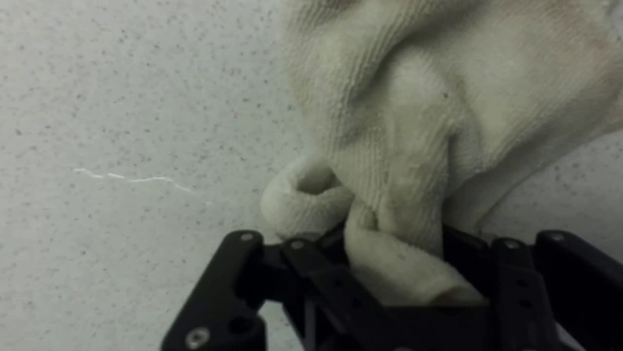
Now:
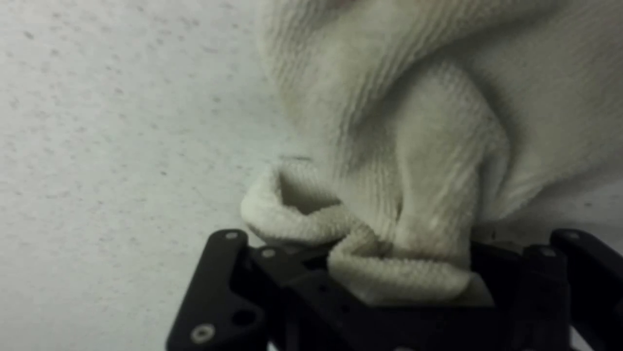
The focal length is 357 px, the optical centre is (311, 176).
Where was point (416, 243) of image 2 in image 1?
moved
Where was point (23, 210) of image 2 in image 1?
out of view
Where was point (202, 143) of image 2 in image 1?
[122, 236]
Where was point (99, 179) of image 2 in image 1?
[21, 245]
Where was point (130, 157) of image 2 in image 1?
[57, 234]
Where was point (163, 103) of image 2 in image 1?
[101, 201]
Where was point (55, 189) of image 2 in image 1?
out of view
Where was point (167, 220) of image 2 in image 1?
[69, 292]
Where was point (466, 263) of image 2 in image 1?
on the gripper
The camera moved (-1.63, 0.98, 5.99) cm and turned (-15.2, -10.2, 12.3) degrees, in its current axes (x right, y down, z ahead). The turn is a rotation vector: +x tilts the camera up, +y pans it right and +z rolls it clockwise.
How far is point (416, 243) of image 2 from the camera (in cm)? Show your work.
In image 1: it moved, so can't triangulate
Estimated depth ≈ 11.0 cm
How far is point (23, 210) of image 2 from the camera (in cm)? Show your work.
In image 1: out of view, so can't triangulate
Estimated depth ≈ 18.9 cm
